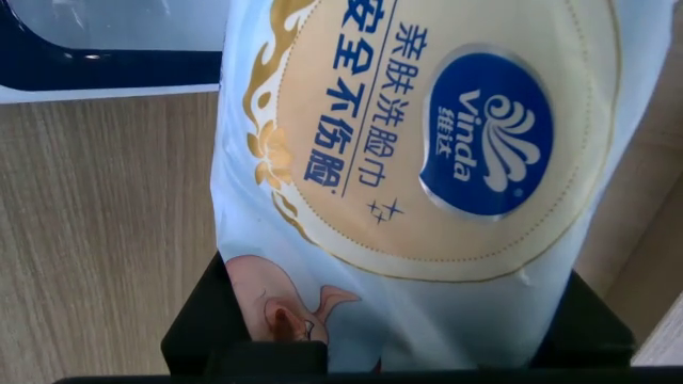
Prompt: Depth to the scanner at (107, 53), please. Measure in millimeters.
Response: 153

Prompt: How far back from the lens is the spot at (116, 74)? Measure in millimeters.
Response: 158

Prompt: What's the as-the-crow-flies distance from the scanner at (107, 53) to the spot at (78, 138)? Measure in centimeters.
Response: 4.0

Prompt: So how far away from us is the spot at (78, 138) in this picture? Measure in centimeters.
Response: 15.7

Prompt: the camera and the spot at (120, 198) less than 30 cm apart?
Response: yes

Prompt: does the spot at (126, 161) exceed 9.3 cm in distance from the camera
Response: yes

